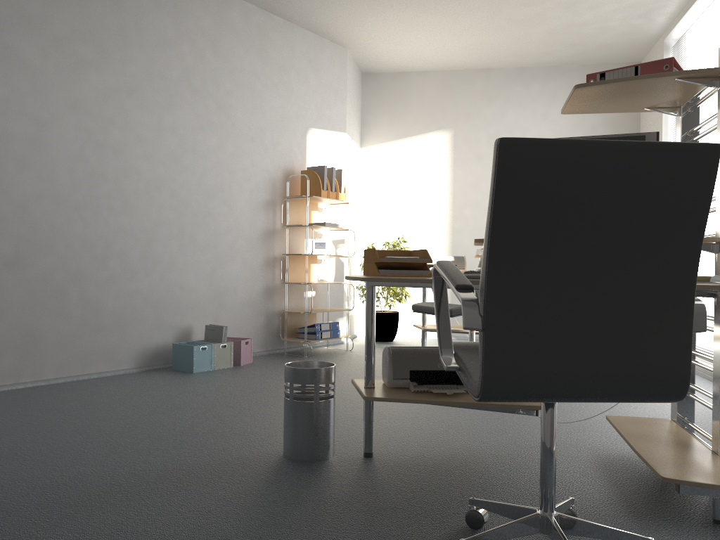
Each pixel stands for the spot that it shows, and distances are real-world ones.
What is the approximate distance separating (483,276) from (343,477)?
118cm

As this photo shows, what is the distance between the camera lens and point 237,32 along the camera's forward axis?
5.17 m

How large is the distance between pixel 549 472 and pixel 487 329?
20.1 inches

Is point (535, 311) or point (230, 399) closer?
point (535, 311)

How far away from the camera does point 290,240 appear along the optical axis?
18.7 ft

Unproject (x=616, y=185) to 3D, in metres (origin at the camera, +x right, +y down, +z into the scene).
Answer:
(0.55, -0.18, 1.34)

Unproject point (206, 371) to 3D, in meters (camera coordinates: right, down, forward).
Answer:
(-1.11, 0.73, 4.51)

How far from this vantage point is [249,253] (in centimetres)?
531

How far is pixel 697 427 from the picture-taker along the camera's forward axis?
2.45m

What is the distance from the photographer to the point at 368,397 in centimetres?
234

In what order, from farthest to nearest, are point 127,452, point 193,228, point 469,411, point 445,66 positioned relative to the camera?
point 445,66, point 193,228, point 469,411, point 127,452

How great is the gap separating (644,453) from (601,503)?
0.25 m

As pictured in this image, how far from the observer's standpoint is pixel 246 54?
525 centimetres

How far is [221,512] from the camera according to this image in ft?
6.32

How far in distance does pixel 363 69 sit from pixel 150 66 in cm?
300

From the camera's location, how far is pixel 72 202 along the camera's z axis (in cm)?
407

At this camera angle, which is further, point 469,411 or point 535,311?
point 469,411

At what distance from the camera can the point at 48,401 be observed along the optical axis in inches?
135

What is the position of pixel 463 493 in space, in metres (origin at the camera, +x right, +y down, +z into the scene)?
(0.35, 0.76, 2.13)

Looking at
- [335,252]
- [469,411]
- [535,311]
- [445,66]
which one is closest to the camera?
[535,311]

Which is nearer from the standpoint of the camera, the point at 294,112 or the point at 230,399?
the point at 230,399

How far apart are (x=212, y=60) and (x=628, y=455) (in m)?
4.11

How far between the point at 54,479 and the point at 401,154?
5.47 m
